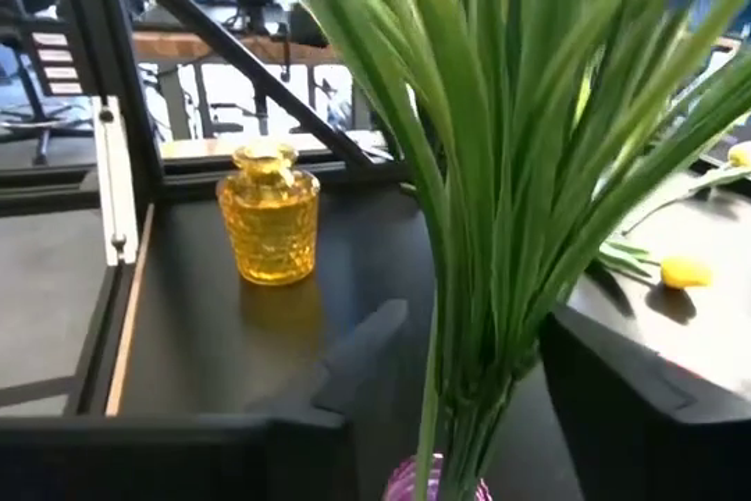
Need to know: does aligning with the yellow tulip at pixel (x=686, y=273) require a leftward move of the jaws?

Nope

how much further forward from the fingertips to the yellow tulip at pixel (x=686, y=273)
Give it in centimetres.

25.2

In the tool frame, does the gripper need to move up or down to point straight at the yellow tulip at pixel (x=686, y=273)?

down

